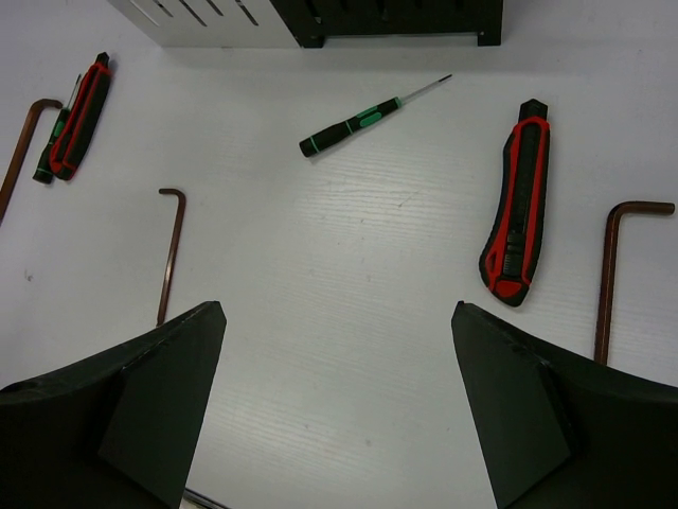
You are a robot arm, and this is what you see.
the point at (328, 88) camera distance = 0.40 meters
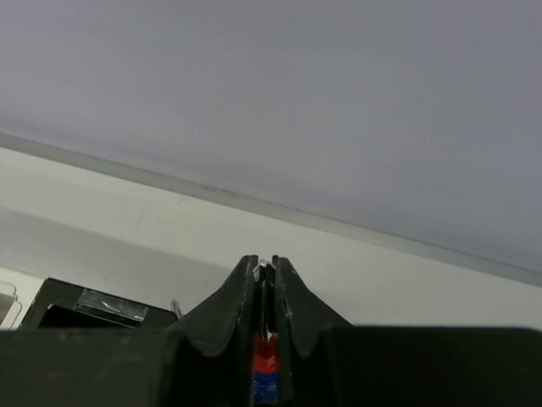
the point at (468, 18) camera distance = 0.23 meters
